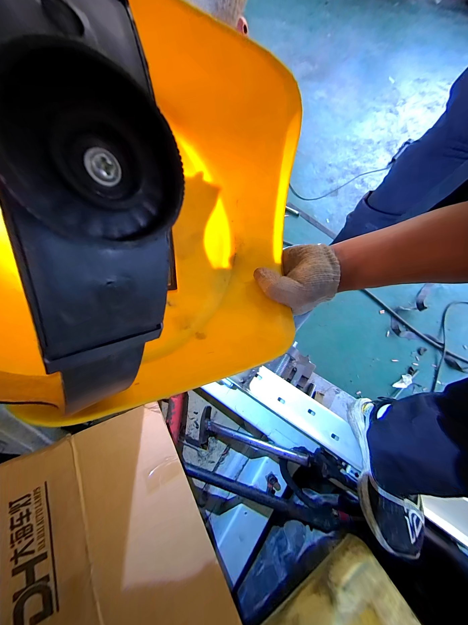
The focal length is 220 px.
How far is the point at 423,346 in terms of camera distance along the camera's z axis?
5.152 feet

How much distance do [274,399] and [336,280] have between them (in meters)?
0.386

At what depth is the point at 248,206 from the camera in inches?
10.76

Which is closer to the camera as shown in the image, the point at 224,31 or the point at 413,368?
the point at 224,31

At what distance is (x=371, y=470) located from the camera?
44.9cm

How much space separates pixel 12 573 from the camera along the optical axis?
1.041 ft

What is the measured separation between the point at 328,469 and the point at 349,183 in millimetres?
2155

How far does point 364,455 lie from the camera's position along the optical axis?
0.494 metres

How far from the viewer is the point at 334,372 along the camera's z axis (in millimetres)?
1562

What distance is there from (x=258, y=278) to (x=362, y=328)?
65.21 inches

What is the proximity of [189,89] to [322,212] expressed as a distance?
1.922m

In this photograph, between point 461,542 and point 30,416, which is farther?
point 461,542

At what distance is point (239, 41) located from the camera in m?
0.133

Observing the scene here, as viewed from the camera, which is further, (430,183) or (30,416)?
(430,183)

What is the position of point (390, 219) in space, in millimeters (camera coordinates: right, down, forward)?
(385, -229, 535)

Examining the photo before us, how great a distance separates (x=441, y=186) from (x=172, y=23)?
0.495 m

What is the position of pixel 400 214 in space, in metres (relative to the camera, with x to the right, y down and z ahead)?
(0.384, -0.224, 0.500)

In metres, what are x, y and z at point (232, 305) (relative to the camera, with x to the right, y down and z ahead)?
(-0.001, -0.009, 0.266)

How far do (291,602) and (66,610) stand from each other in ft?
1.182

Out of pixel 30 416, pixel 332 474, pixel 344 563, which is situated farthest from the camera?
pixel 332 474

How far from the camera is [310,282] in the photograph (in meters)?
0.258

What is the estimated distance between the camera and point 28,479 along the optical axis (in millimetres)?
385

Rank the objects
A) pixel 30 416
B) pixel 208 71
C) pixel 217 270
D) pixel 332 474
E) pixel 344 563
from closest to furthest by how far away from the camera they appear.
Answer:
pixel 30 416 → pixel 208 71 → pixel 217 270 → pixel 344 563 → pixel 332 474
